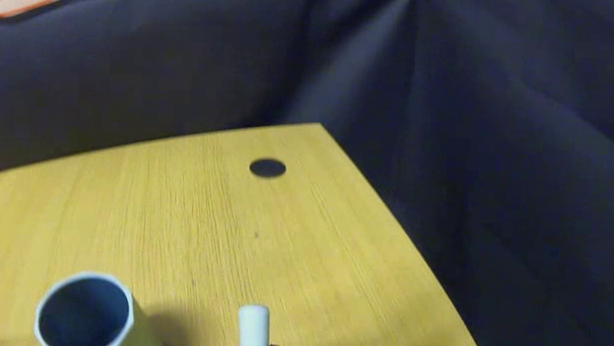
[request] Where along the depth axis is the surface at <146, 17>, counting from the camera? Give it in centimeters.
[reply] approximately 43.1 cm
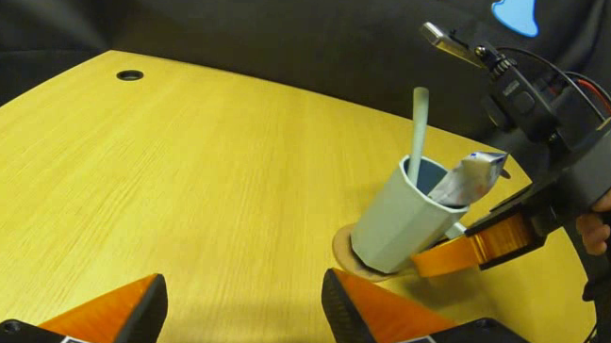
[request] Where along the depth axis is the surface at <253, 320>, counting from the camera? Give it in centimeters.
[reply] approximately 21.4 cm
